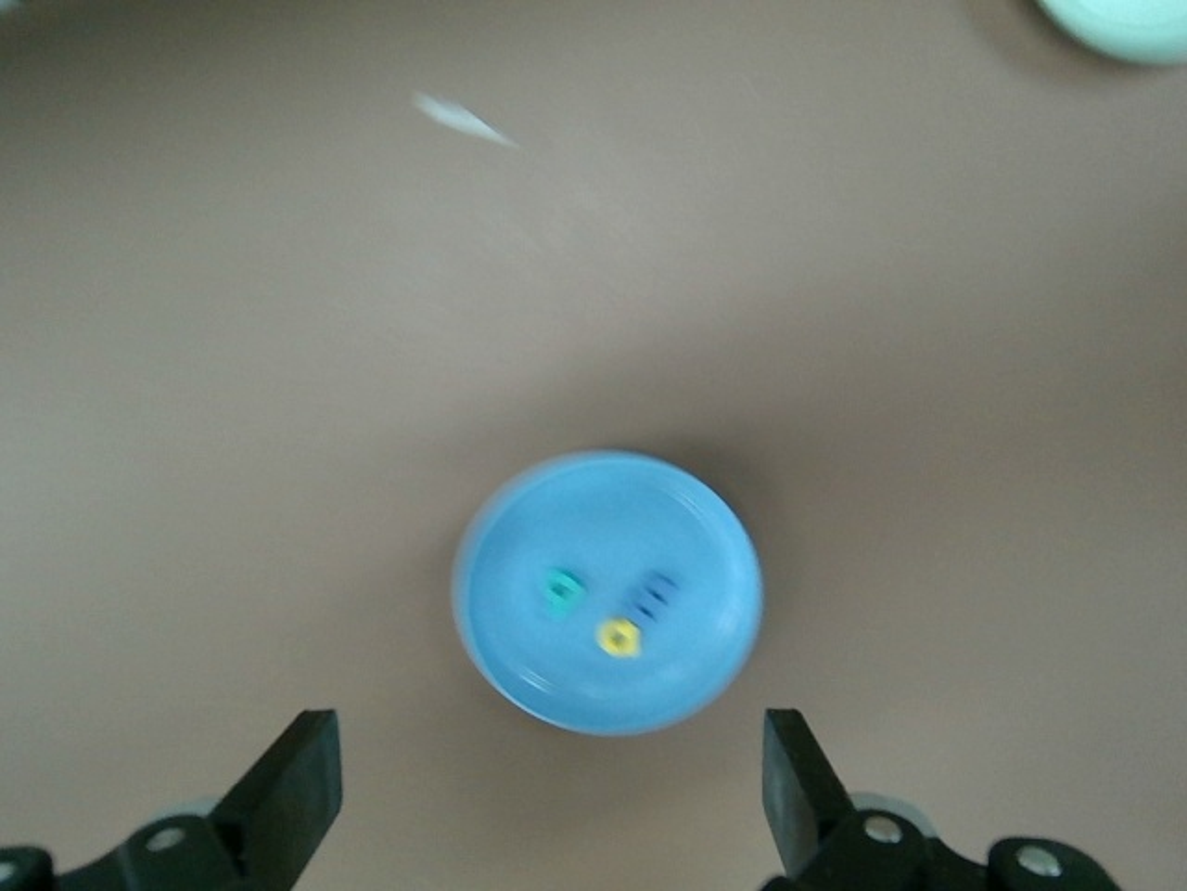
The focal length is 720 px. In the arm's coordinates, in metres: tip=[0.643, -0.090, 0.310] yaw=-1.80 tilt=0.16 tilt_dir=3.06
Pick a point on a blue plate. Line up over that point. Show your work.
Blue plate: at (607, 583)
Going straight down, the gripper lands at: (571, 431)
Gap right in the image ≈ 0.021 m
Gap up in the image ≈ -0.105 m
Image right, in the arm's axes = (cos(yaw), sin(yaw)) = (cos(-1.80), sin(-1.80)) = (-0.227, -0.974)
Image up, in the arm's axes = (-sin(yaw), cos(yaw)) = (0.974, -0.227)
Move = gap right * image right + gap up * image up = 0.021 * (-0.227, -0.974) + (-0.105) * (0.974, -0.227) = (-0.107, 0.003) m
Goal = tip + move = (0.643, -0.090) + (-0.107, 0.003) = (0.536, -0.087) m
Distance to move = sqrt((-0.107)^2 + 0.003^2) = 0.107 m
Lined up before moving (within 0.02 m)? 0.107 >= 0.02, so no
